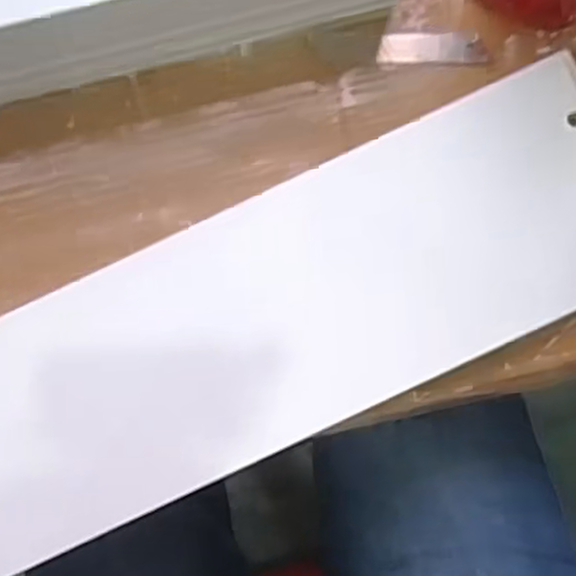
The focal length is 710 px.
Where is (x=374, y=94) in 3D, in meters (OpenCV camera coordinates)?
(0.046, -0.107, 0.442)

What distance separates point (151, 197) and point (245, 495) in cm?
81.4

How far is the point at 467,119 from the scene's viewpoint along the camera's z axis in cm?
42.5

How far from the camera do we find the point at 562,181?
423mm

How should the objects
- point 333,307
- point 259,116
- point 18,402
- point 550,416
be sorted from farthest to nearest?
point 550,416 > point 259,116 > point 333,307 > point 18,402

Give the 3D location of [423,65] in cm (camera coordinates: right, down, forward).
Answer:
(7.3, -12.3, 44.8)

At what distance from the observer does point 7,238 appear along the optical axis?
0.39 m

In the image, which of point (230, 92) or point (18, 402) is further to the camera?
point (230, 92)

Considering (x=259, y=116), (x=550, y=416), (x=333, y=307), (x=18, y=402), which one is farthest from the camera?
(x=550, y=416)

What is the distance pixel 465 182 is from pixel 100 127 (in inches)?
8.03

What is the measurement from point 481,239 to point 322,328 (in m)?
0.10

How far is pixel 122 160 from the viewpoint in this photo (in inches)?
16.29

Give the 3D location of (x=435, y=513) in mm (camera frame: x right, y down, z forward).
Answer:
(89, 138, 440)

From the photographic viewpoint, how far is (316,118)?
0.43 m

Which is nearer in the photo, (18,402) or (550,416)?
(18,402)

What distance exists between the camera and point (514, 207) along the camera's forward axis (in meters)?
0.42

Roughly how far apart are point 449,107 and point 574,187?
7.9cm

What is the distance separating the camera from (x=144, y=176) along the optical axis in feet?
1.35

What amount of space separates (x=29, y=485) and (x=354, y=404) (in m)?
0.17

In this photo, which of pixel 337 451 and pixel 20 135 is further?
pixel 337 451

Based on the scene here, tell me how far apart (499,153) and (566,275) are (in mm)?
75

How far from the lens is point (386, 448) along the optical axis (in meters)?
0.45

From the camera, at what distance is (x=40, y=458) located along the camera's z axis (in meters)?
0.35
